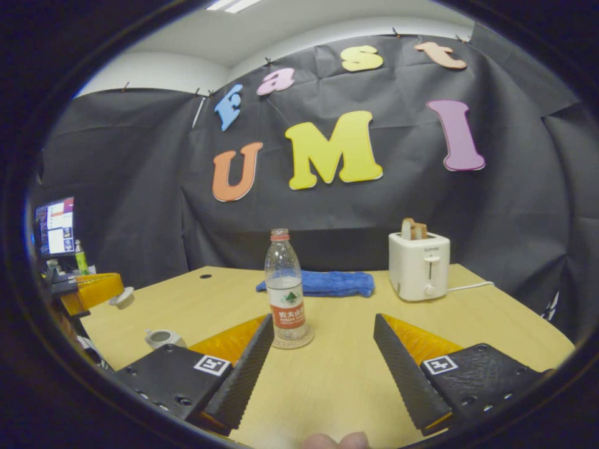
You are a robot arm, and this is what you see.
Of the point at (319,346) and the point at (417,178), which one is farther from the camera?
Answer: point at (417,178)
Which one is more in the foreground, the point at (482,182) or the point at (428,337)?
Answer: point at (428,337)
Find the depth of the point at (321,115). I need it in m. Digits only.
Answer: 0.672
So how far away from us is the point at (381,173) in this picture in m? Digits only.
Answer: 0.578
